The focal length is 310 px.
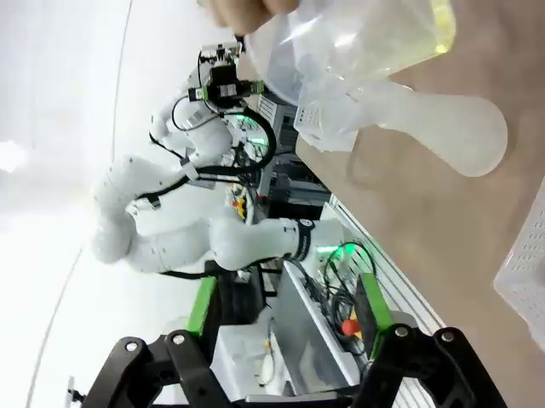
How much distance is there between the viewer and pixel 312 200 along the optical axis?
226.5 centimetres

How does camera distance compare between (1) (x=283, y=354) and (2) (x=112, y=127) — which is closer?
(1) (x=283, y=354)

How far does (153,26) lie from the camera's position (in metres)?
2.850

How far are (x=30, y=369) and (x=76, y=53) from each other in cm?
332.2

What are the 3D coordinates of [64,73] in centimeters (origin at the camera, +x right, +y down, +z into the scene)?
(-246.0, -159.2, 277.1)

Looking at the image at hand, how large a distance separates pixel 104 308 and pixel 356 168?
9.538 feet

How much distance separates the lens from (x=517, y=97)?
27.2cm

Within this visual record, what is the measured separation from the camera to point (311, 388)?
903mm

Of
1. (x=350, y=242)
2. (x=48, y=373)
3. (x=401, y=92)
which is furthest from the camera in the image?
(x=48, y=373)

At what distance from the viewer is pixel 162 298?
9.659 feet

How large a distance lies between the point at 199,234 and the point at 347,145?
0.419m

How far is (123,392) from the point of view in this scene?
0.247ft

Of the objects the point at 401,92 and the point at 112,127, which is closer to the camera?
the point at 401,92

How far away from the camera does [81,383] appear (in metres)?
1.992

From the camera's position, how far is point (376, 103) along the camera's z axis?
273mm

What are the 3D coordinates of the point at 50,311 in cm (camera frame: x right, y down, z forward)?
(-218.6, 100.1, 233.8)

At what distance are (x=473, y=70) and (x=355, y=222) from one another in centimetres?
57.6

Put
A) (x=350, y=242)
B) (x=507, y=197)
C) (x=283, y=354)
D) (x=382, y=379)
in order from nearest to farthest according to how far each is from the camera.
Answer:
(x=382, y=379), (x=507, y=197), (x=350, y=242), (x=283, y=354)

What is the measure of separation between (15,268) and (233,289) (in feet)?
7.924

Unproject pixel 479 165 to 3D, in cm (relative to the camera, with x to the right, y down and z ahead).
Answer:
(26.2, -5.6, 33.1)

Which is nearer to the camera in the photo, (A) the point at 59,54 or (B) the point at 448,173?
(B) the point at 448,173

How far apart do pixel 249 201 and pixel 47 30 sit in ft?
10.416

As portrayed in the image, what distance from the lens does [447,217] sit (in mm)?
388
